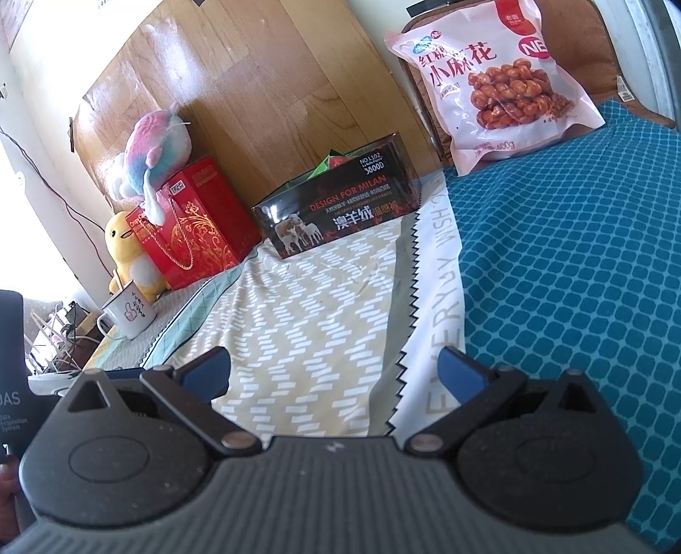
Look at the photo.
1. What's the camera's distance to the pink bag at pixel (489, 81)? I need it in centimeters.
It's 27.2 centimeters away.
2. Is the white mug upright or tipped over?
upright
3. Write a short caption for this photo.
A gripper faces a cloth-covered table holding a mug, boxes and plush toys, with a snack bag on a chair nearby.
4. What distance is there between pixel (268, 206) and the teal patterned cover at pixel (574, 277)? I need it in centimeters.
Around 33.5 centimeters.
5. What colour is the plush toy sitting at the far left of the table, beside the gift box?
yellow
